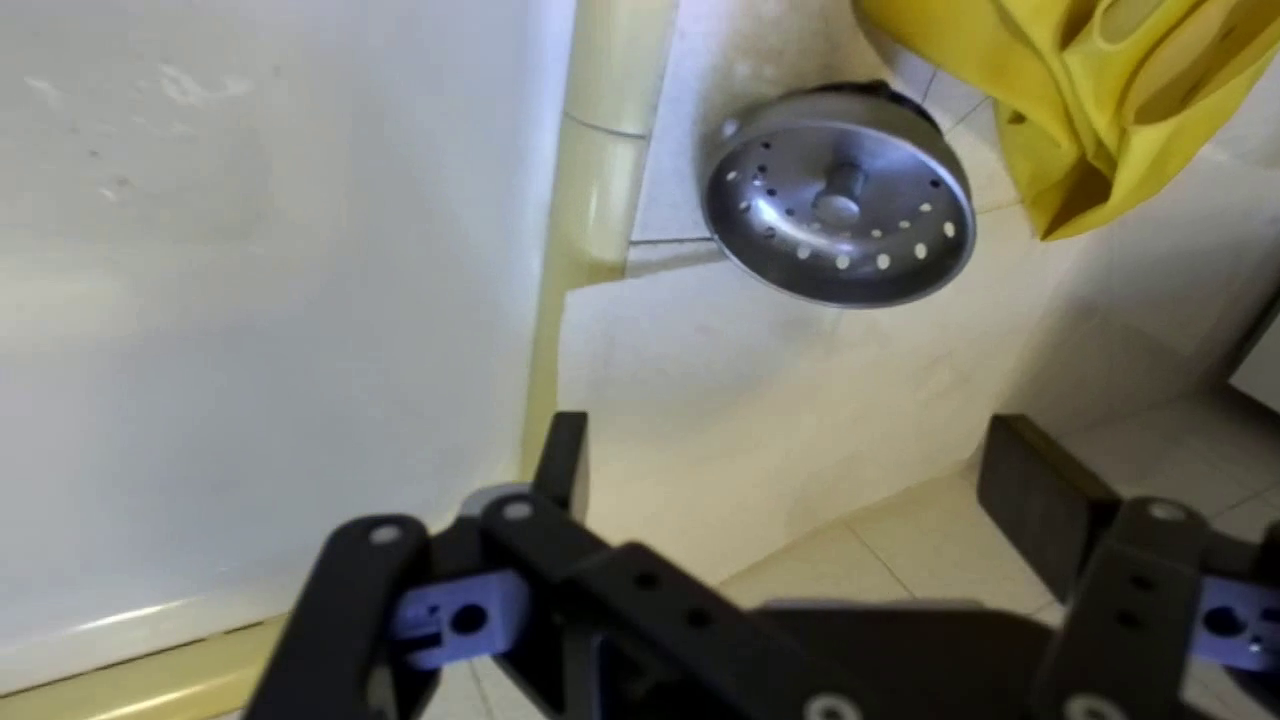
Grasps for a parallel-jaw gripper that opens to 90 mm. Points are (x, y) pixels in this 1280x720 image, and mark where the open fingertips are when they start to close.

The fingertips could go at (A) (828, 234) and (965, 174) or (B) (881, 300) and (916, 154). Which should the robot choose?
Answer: A

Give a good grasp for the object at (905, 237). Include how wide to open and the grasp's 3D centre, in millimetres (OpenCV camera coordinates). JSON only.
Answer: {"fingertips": [[738, 303], [973, 145]], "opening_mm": 87, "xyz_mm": [64, -42, 219]}

